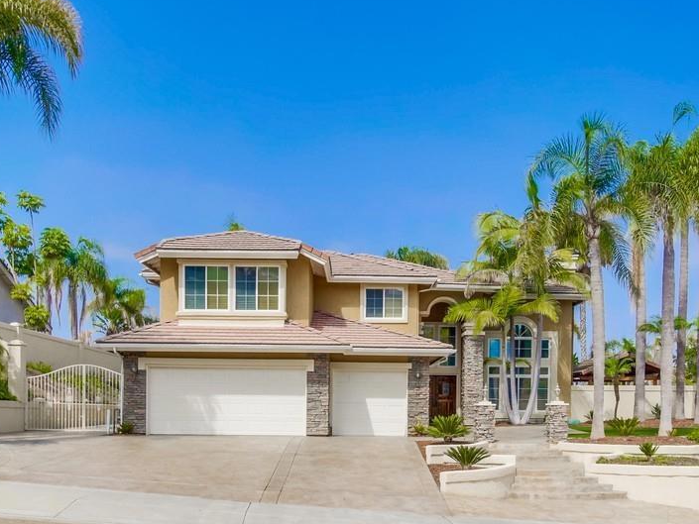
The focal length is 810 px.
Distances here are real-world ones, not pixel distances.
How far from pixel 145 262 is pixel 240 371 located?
5.36 meters

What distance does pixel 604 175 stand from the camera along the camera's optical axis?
21.1 m

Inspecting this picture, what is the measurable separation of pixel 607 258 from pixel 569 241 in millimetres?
2147

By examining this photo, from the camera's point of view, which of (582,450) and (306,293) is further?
(306,293)

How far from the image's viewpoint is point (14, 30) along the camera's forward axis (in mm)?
20145

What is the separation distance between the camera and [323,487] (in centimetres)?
1568

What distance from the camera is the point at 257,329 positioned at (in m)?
24.7

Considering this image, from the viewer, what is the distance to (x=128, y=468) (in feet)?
55.4

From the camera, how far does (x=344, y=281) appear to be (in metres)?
28.1

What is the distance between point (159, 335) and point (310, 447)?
19.4 feet

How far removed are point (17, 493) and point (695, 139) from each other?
1917 cm

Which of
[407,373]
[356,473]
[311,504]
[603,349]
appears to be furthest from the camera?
[407,373]

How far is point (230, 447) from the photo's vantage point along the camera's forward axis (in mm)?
20927

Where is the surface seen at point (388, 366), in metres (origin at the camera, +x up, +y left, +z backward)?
(-3.28, -1.21, -25.06)

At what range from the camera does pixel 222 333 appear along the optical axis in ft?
79.5

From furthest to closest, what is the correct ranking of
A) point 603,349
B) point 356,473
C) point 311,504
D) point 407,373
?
point 407,373, point 603,349, point 356,473, point 311,504

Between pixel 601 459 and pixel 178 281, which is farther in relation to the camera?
pixel 178 281

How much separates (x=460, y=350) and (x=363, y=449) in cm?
1077

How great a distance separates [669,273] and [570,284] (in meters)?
7.21

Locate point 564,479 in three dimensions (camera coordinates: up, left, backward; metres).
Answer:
(-4.75, -4.68, -17.31)

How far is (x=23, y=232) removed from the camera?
43840 mm

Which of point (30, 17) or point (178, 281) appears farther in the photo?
point (178, 281)

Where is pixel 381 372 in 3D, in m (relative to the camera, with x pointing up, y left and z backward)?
(-3.46, -0.99, -25.07)
